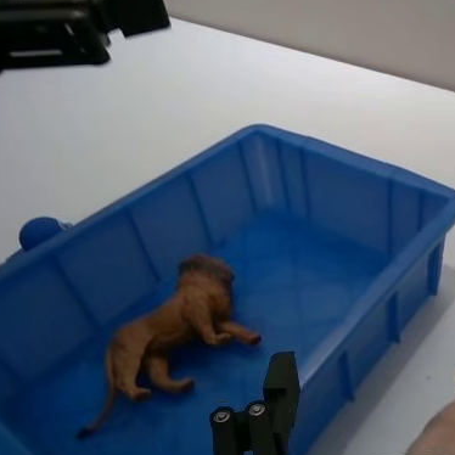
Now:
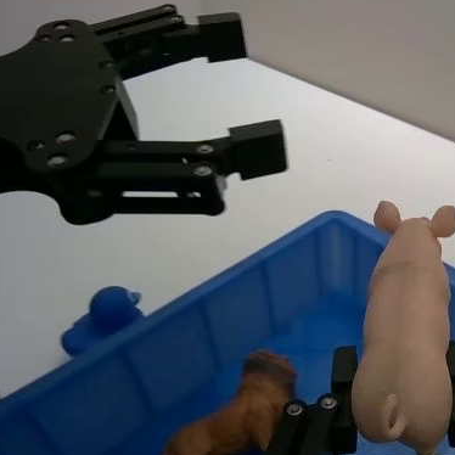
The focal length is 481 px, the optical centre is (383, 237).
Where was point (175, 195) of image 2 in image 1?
[60, 52]
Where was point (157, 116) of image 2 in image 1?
[77, 78]
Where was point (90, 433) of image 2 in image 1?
[33, 343]
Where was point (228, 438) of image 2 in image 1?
[168, 329]
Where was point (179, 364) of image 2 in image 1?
[115, 275]
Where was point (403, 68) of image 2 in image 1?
[321, 4]
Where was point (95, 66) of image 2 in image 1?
out of view
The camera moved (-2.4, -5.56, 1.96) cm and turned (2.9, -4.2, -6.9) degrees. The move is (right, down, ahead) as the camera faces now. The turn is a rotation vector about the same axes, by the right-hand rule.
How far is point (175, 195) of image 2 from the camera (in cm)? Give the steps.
In image 1: (60, 52)
Lens distortion: small
Without the rotation = (60, 52) rotated by (-2.9, 4.2, 6.9) degrees = (135, 54)
Shift in y = 54 - 195 = -141 px
Pixels from centre = 54 - 237 = -183 px
Depth = (focal length * move down - pixels from centre * move ahead) / shift = (481 * (-5.56) - (-183) * 1.96) / (-141) = (-2674.36 - (-358.68)) / (-141) = -2315.68 / (-141) = 16.4 cm
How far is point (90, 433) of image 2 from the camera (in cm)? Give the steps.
In image 1: (33, 343)
Lens distortion: too large to triangulate
Depth: about 25.4 cm
